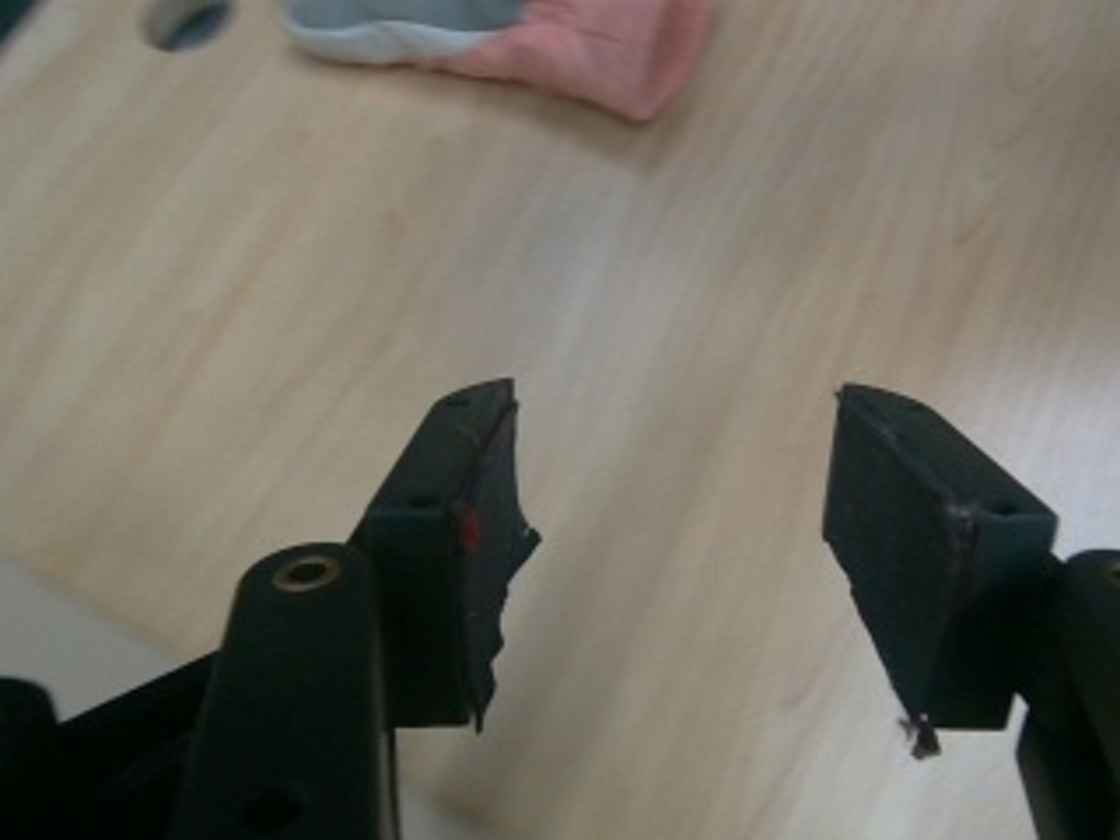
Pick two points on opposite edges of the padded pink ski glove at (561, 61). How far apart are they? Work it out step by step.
Physical size ≈ 16.2 cm
Edges: (344, 61), (694, 61)
Size in the image = 694 - 344 = 350 px
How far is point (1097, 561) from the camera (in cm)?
7.1
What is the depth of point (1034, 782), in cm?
7.2
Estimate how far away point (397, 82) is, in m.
0.353
